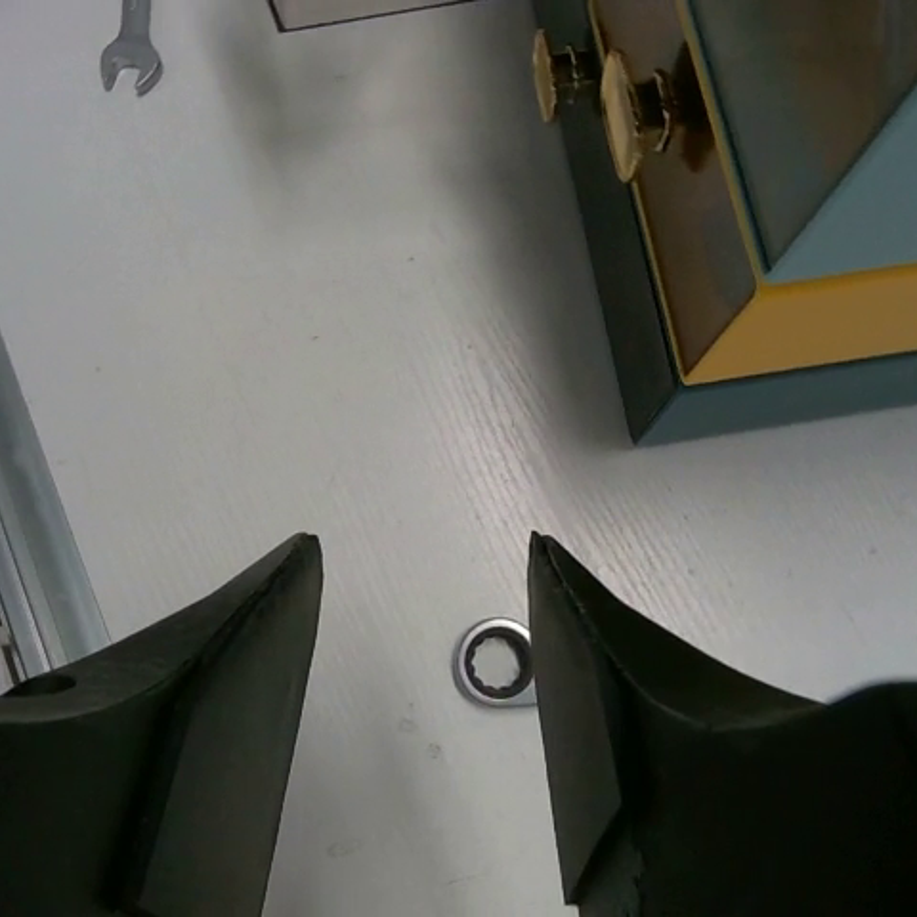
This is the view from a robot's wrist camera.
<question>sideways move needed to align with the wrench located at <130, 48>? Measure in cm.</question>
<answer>left 16.5 centimeters</answer>
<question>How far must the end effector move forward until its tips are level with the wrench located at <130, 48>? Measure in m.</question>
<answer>about 0.330 meters</answer>
